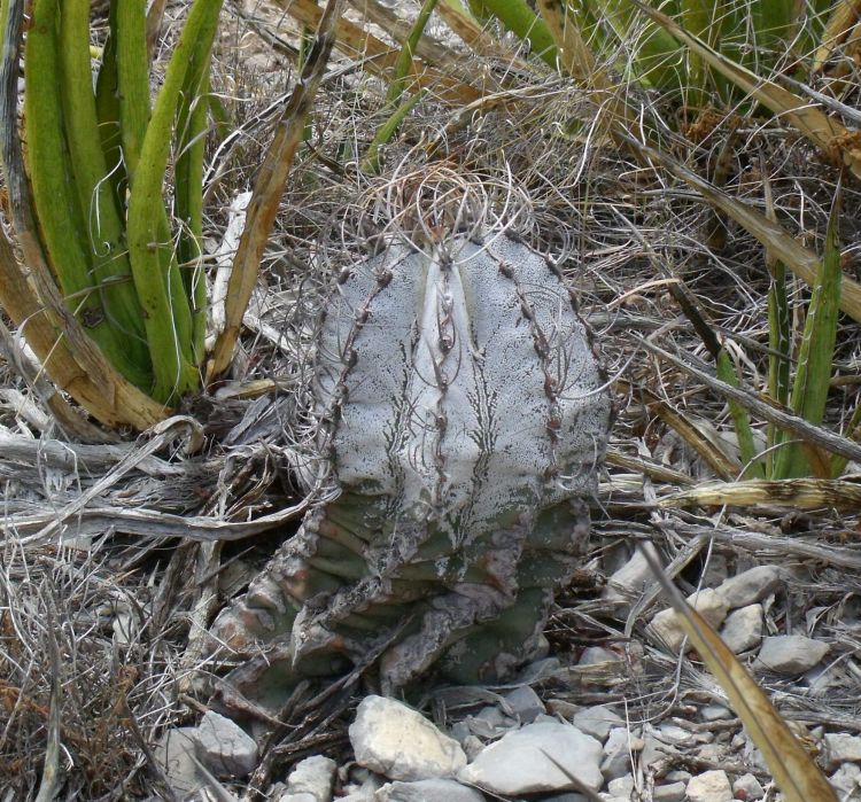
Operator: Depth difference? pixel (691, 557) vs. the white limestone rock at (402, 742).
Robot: 12.9 cm
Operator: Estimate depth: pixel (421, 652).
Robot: 82.1 cm
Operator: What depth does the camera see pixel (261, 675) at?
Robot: 84.2 cm
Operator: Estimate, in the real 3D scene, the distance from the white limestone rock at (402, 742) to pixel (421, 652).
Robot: 5.2 cm
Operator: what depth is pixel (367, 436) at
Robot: 78.3 cm
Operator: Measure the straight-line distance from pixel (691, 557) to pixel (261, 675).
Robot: 23.4 cm
